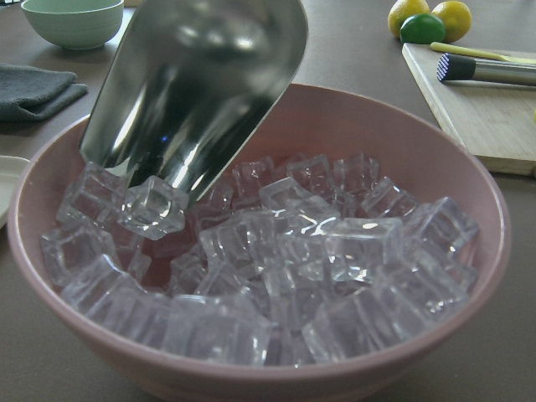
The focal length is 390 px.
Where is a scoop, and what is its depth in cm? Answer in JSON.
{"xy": [199, 70], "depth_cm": 20.4}
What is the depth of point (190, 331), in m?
0.131
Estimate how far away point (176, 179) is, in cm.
19.9
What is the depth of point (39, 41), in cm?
58.1
